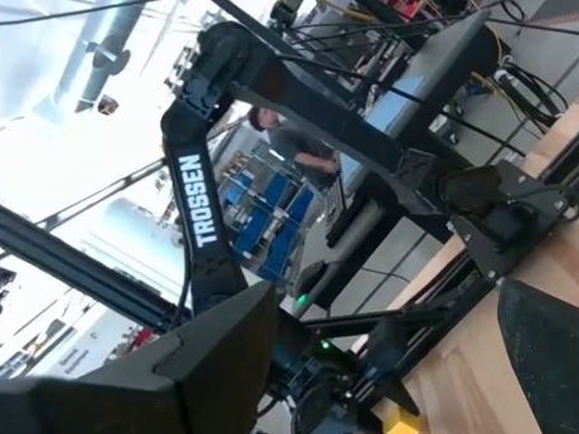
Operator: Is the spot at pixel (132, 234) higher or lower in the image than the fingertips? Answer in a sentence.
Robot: In the image, the spot at pixel (132, 234) appears higher than the fingertips.
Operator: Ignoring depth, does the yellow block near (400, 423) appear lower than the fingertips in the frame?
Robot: Yes.
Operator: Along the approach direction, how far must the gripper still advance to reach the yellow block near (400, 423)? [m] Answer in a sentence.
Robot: The yellow block near (400, 423) is 0.260 m ahead.
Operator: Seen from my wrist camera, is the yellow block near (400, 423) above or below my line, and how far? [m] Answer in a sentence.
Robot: Go 0.312 m down.
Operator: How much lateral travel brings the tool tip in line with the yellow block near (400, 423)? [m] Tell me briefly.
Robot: Around 0.045 m to the right.
